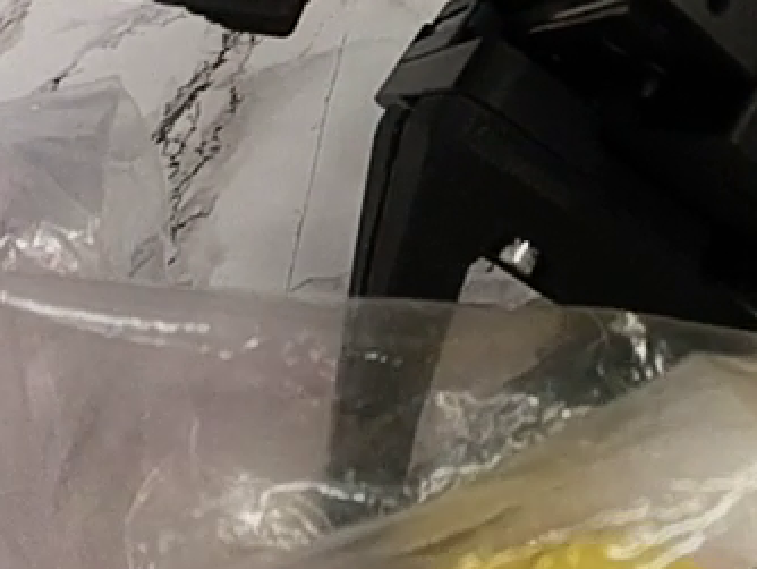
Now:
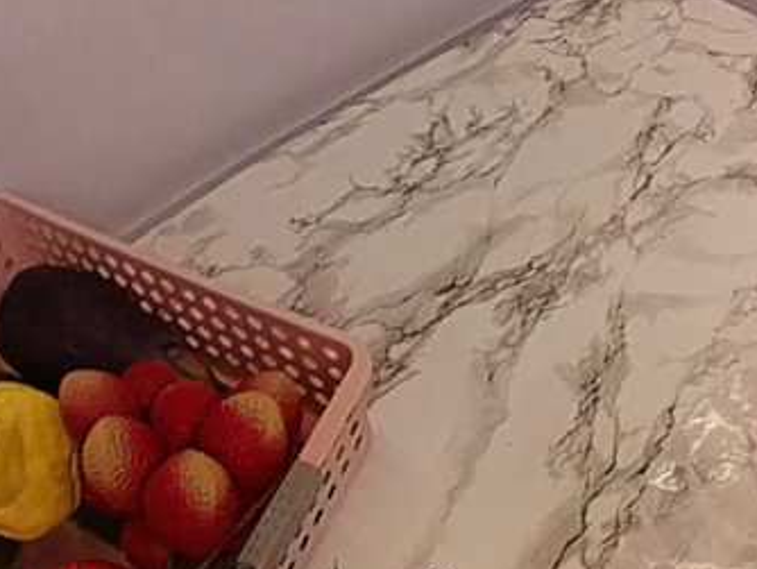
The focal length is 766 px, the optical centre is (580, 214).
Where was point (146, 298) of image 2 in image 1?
out of view
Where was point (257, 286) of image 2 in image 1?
out of view
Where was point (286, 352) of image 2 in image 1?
out of view
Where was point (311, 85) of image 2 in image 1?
out of view
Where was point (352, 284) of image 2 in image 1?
out of view
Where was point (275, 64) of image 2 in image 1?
out of view
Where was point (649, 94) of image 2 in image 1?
out of view
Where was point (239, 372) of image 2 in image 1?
out of view
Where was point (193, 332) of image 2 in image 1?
out of view
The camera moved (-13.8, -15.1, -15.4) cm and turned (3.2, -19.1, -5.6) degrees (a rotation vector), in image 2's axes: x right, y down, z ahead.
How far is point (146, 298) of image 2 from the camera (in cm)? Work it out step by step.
Same point in image 1: out of view, so can't triangulate
Depth by eye ≈ 37.5 cm
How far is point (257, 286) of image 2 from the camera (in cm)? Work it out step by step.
Same point in image 1: out of view, so can't triangulate
Depth by eye ≈ 45.0 cm
